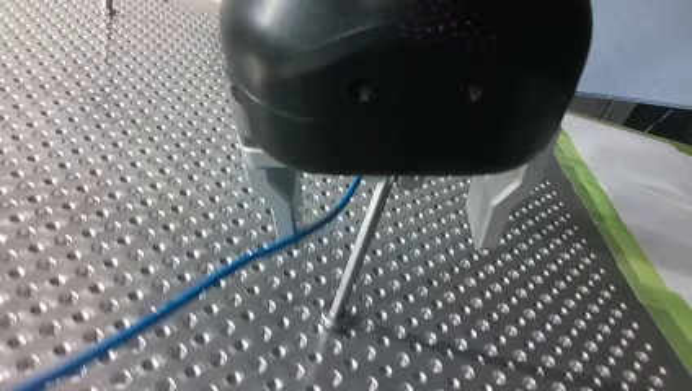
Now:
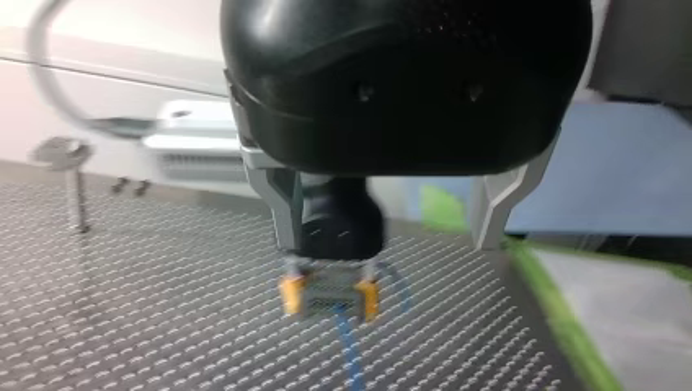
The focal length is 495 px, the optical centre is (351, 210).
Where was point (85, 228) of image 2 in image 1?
[112, 11]
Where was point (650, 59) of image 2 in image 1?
out of view
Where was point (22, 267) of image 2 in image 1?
[54, 30]
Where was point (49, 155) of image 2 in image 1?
out of view
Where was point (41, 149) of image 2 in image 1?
out of view
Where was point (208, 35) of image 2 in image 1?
out of view
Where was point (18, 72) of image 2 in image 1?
out of view
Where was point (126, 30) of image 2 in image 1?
out of view
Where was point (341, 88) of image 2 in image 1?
on the gripper
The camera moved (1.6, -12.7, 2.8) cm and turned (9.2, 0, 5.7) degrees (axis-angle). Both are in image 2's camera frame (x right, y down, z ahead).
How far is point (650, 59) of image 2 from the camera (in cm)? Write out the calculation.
In image 1: out of view, so can't triangulate
Depth ≈ 113.5 cm
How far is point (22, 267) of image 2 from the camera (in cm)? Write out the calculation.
In image 1: (54, 30)
Lens distortion: small
Without the rotation = (54, 30) rotated by (-9.2, 0, -5.7) degrees = (54, 144)
Disparity in y = 144 - 267 = -123 px
Pixels from centre = 144 - 210 = -66 px
Depth = (focal length · move down - pixels from centre · move ahead) / disparity = (495 · (-12.7) - (-66) · 2.8) / (-123) = (-6286.5 - (-184.8)) / (-123) = -6101.7 / (-123) = 49.6 cm
